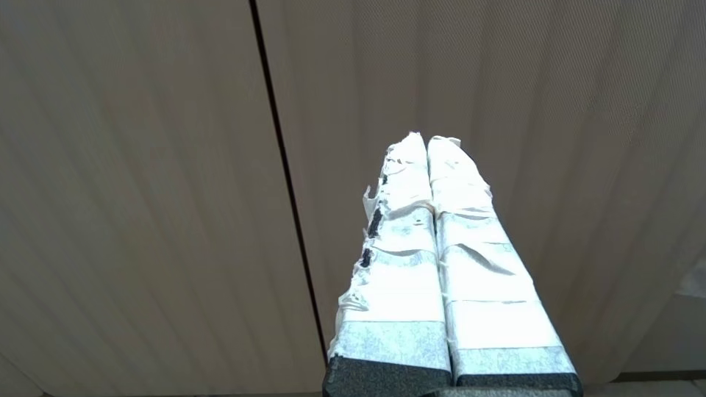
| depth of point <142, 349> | 24.4 in |
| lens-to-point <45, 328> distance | 23.5 in |
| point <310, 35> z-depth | 12.5 in |
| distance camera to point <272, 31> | 12.5 in |
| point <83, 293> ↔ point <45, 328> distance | 4.3 in |
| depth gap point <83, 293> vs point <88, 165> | 5.3 in |
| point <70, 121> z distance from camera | 14.7 in |
